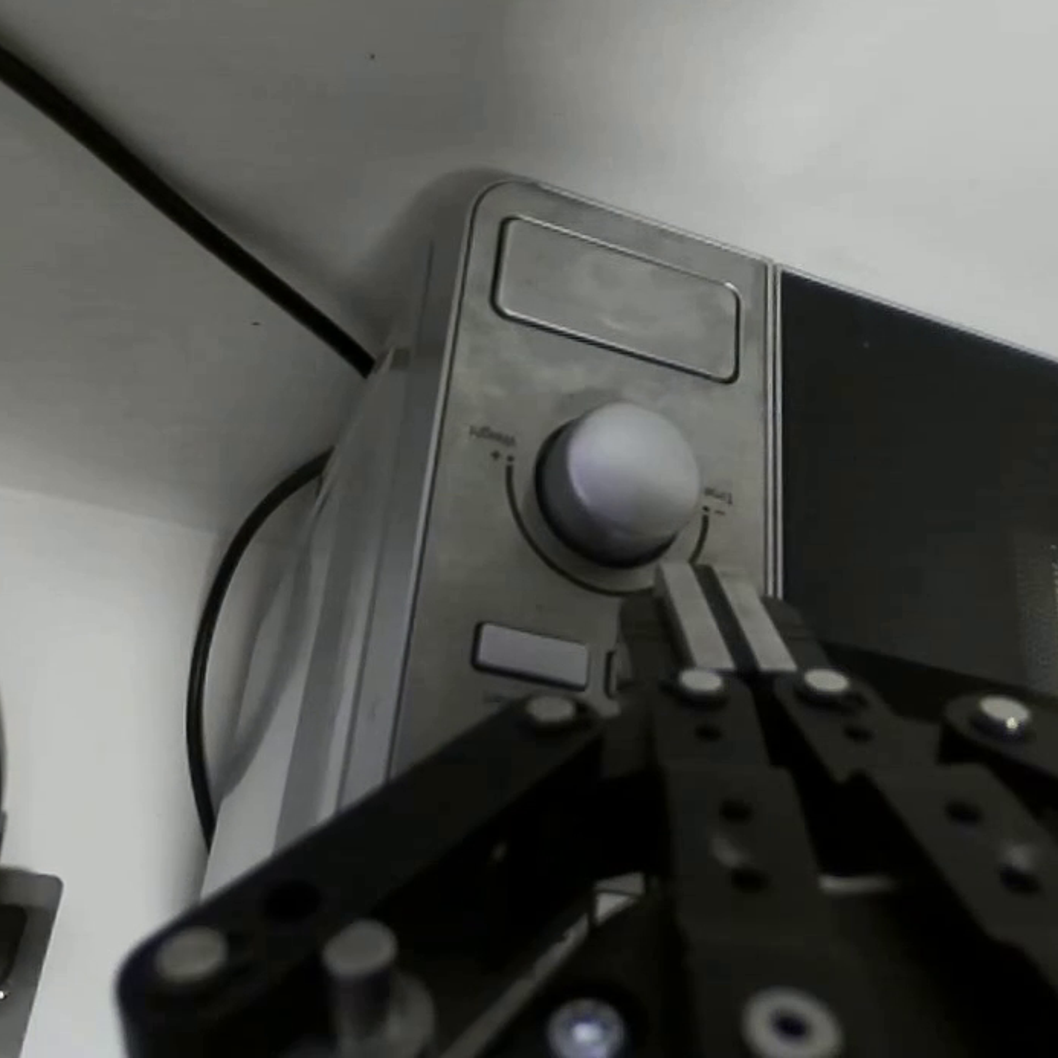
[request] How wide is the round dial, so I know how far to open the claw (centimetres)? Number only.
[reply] 3.3
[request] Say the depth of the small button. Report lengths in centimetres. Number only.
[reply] 19.4
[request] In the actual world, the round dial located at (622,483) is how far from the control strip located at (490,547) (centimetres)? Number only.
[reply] 2.8
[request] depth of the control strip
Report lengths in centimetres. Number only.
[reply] 20.1
